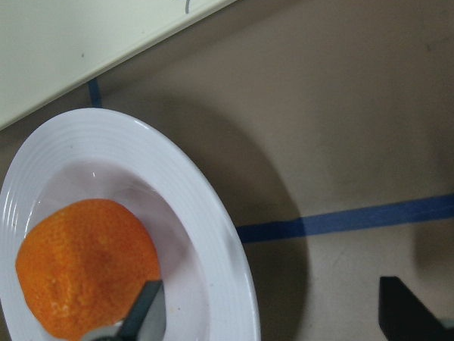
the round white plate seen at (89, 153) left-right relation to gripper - Left.
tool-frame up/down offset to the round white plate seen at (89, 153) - Up: 5.5 cm.
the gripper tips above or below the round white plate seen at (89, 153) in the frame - Below.
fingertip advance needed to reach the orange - 1.5 cm.
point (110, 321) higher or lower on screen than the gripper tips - Lower.
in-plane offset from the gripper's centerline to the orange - Left: 9.1 cm; up: 0.3 cm.
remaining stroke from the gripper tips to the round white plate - 6.2 cm.
